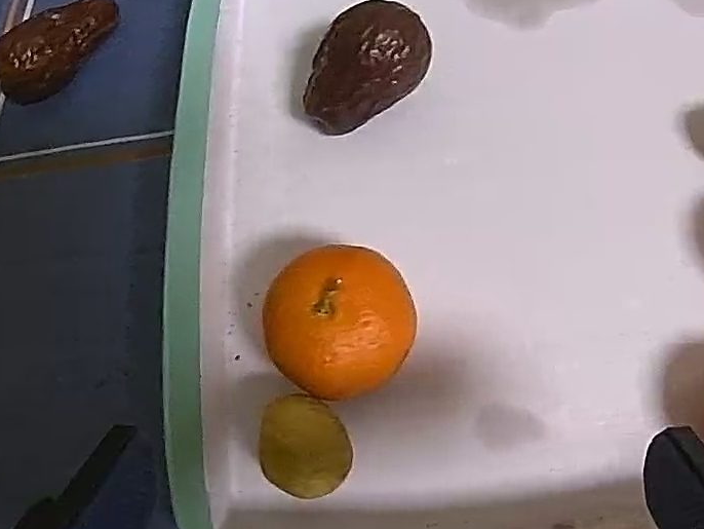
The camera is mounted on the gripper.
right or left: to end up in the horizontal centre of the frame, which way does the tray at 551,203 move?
left
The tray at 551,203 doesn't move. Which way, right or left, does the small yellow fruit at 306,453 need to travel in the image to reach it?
right
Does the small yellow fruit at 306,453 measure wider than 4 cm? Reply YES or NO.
NO
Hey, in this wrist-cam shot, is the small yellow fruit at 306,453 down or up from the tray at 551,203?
down
